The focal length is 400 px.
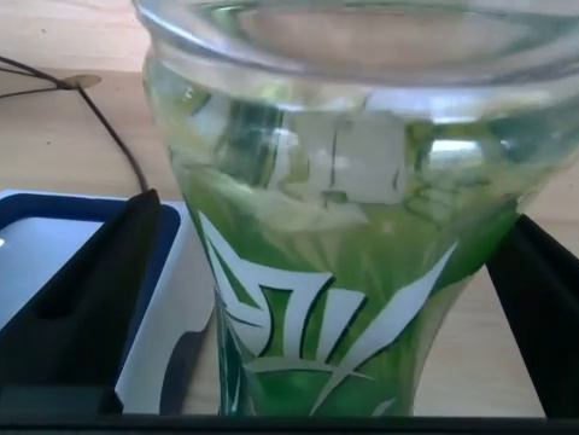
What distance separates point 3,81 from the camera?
45.4 cm

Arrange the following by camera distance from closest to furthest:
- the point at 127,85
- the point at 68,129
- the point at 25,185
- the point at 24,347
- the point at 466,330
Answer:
the point at 24,347 < the point at 466,330 < the point at 25,185 < the point at 68,129 < the point at 127,85

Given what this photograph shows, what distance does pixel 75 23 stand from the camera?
453 millimetres

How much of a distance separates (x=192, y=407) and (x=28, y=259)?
9.1cm

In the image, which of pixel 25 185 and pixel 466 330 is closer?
pixel 466 330

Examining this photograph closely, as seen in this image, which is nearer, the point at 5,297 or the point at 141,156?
the point at 5,297

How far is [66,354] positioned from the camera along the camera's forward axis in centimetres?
6.9

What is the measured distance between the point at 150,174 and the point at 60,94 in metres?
0.209

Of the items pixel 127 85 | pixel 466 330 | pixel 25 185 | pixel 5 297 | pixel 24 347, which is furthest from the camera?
pixel 127 85

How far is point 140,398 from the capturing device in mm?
128

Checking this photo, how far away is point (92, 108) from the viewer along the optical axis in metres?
0.400

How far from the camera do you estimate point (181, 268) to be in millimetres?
157

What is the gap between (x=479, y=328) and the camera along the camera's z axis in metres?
0.205

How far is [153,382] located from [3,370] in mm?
78

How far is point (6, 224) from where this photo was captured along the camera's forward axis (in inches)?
6.53

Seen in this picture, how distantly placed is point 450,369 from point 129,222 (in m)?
0.162

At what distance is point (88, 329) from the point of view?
0.077m

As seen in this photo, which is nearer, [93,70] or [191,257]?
[191,257]

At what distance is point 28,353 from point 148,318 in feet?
0.226

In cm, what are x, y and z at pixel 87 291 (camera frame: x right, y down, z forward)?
(-4.1, 1.5, 8.1)

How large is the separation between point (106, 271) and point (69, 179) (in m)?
0.262

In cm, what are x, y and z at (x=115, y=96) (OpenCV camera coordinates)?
(-18.7, -13.0, 42.5)

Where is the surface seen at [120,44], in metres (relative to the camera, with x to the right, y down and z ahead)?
(-0.197, -0.202, 0.461)
